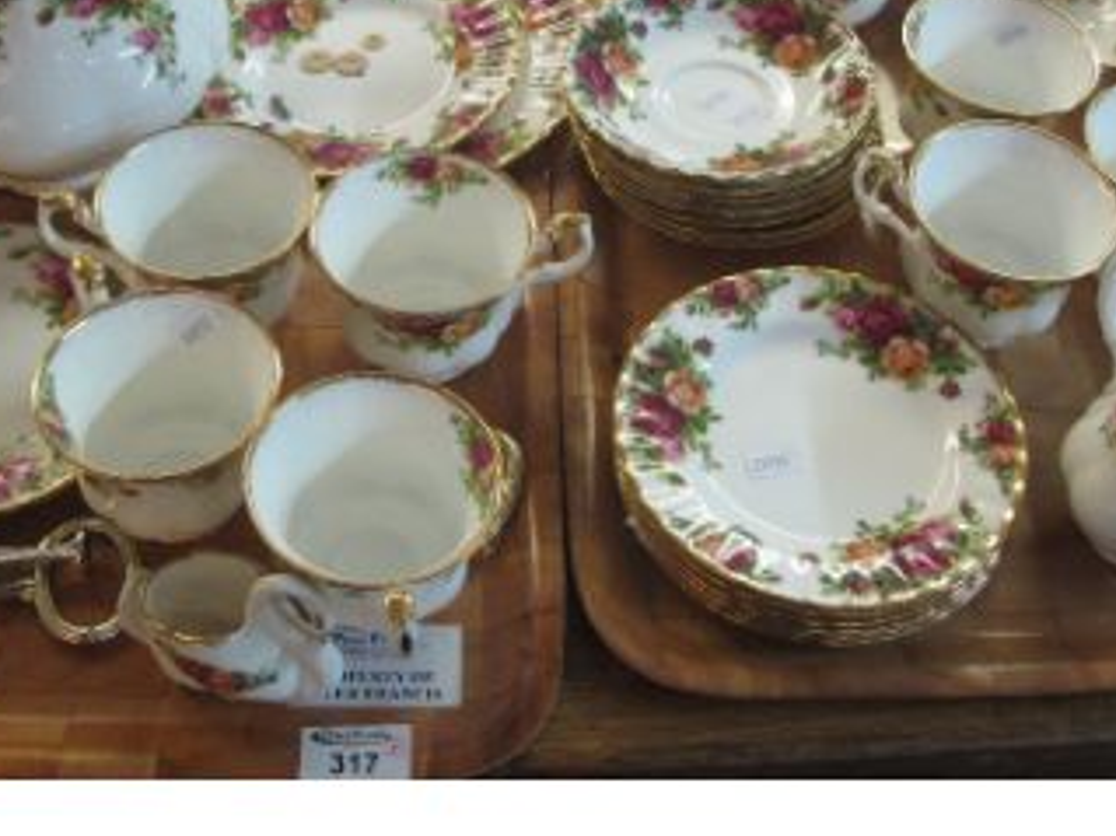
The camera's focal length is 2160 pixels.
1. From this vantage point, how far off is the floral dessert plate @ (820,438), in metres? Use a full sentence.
The z-distance from the camera to the floral dessert plate @ (820,438) is 0.878 metres.
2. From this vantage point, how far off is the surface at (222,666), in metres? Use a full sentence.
The z-distance from the camera to the surface at (222,666) is 0.777 metres.
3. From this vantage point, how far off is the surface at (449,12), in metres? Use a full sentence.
The z-distance from the camera to the surface at (449,12) is 1.030 metres.
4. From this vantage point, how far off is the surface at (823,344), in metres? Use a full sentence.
The z-distance from the camera to the surface at (823,344) is 0.904 metres.
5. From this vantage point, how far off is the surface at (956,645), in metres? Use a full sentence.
The z-distance from the camera to the surface at (956,645) is 0.828 metres.
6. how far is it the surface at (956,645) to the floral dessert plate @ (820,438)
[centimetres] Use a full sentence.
A string stretched from the surface at (956,645) to the floral dessert plate @ (820,438) would measure 10.1 centimetres.
